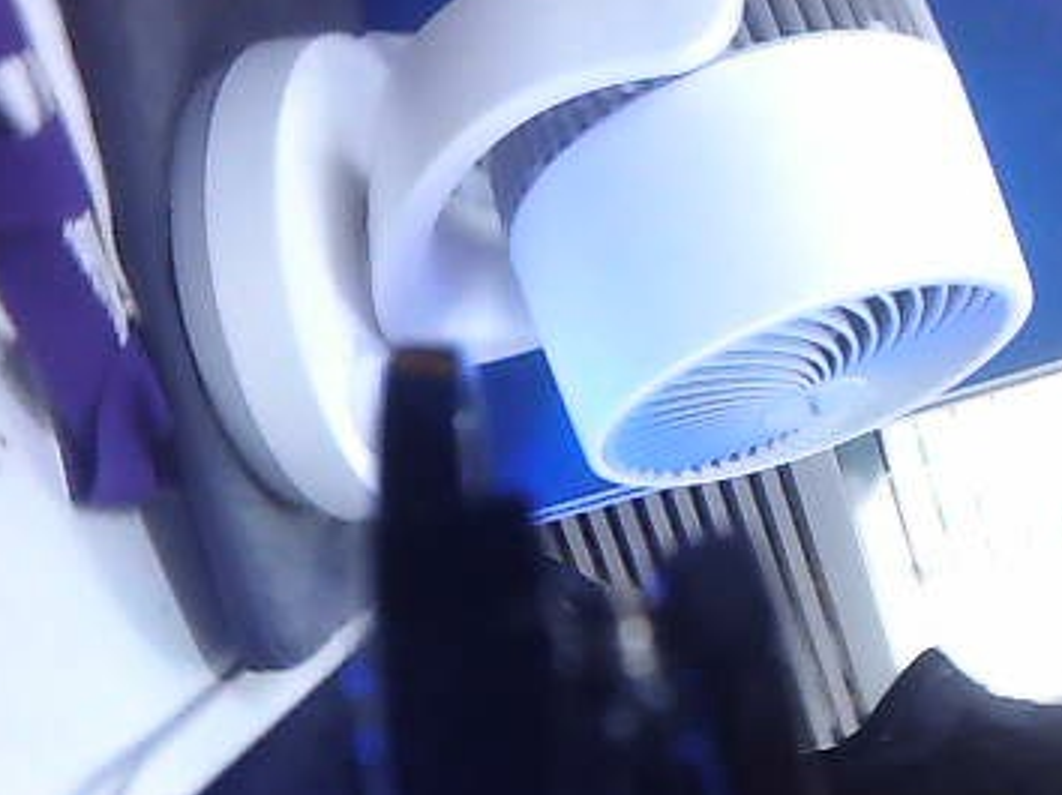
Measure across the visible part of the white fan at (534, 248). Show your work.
Actual size ≈ 31.1 cm
Opposite edges: (199, 356), (968, 110)
Size in the image = sqrt((968 - 199)^2 + (356 - 110)^2) = 807 px
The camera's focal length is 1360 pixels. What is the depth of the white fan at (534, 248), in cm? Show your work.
Distance = focal length * actual size / size in the image = 1360 * 31.1 / 807 = 52.4 cm
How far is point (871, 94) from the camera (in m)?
0.49
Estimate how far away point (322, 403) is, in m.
0.53
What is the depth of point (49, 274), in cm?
48.9
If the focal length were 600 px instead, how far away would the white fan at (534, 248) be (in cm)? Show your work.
Distance = focal length * actual size / size in the image = 600 * 31.1 / 807 = 23.1 cm
